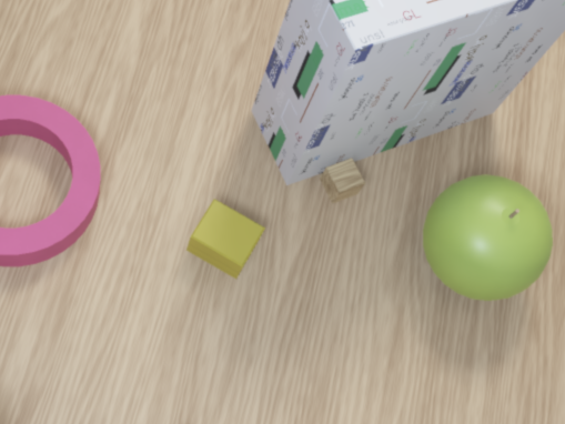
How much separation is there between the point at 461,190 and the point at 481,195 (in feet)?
0.05

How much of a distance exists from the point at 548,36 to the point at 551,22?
22 millimetres

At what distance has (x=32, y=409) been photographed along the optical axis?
561 mm

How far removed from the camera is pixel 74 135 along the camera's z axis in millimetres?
605

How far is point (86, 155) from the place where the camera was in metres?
0.60

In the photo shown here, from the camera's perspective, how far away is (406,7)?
0.50m

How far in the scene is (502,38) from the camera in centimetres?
56.3

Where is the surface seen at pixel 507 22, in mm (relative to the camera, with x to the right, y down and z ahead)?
(129, -109, 543)

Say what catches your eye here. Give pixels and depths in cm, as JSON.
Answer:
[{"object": "block", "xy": [224, 239], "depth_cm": 59.5}]

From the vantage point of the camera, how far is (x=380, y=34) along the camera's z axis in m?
0.49

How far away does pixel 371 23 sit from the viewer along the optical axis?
492 mm

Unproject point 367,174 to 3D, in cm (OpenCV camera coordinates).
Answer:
(6.0, -2.6, 66.4)

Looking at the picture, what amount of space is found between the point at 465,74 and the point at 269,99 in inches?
5.02

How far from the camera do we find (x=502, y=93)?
2.187 ft
